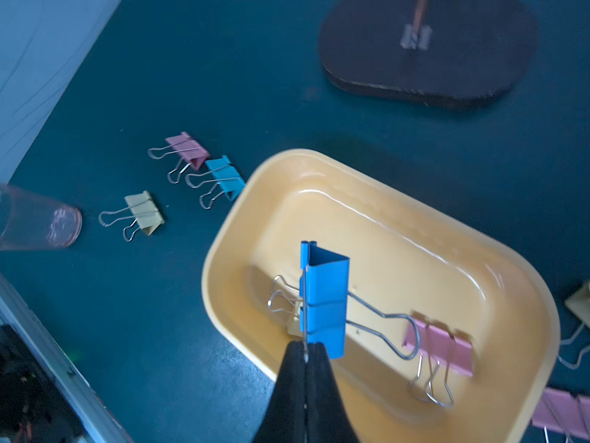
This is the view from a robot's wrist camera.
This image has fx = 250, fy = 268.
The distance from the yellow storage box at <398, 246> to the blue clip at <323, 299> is 15 cm.
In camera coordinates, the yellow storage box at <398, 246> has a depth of 25 cm.
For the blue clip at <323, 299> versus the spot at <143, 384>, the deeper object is the spot at <143, 384>.
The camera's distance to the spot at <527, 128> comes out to 24 cm.
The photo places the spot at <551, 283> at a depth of 21 cm.
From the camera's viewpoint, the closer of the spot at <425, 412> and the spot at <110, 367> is the spot at <425, 412>.
